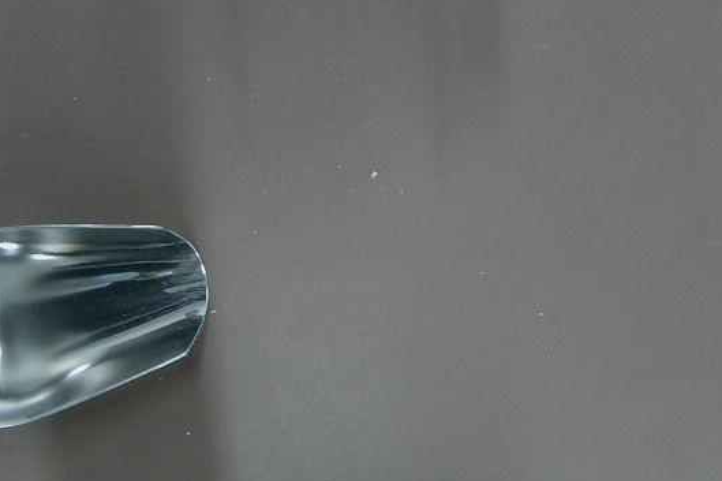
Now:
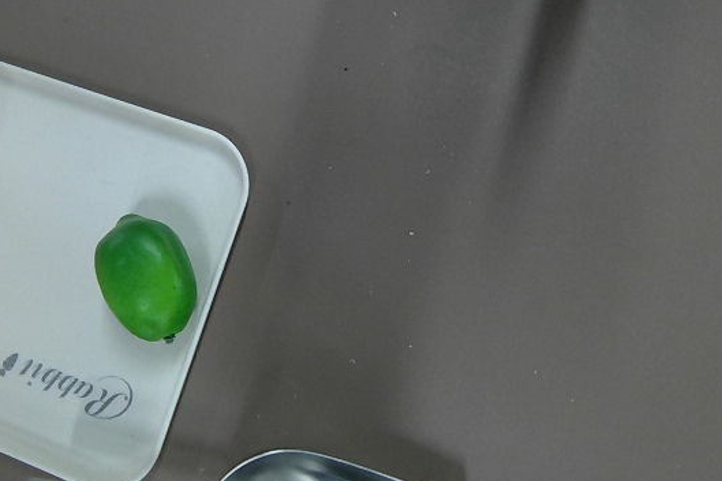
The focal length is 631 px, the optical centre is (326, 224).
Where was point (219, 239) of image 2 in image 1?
out of view
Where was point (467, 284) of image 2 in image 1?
[108, 10]
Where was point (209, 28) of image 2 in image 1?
out of view
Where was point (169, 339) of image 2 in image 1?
out of view
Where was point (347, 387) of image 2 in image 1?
[27, 163]
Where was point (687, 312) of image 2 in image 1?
out of view
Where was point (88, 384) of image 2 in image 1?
out of view
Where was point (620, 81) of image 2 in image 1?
out of view
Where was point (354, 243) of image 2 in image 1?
out of view
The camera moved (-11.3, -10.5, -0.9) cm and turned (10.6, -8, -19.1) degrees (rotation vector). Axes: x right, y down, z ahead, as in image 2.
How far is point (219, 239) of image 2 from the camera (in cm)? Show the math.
Match in image 1: out of view, so can't triangulate
Depth ≈ 37.4 cm
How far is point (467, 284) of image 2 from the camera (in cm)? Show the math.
Match in image 1: (108, 10)
Lens distortion: small
With the camera's turn undone = (108, 10) rotated by (-10.6, 8, 19.1) degrees = (266, 96)
Parallax in x = 266 - 467 = -201 px
Pixels from centre = 266 - 326 = -60 px
Depth = (focal length × move right - pixels from centre × move ahead) / parallax = (631 × (-11.3) - (-60) × (-0.9)) / (-201) = (-7130.3 - 54) / (-201) = -7184.3 / (-201) = 35.7 cm
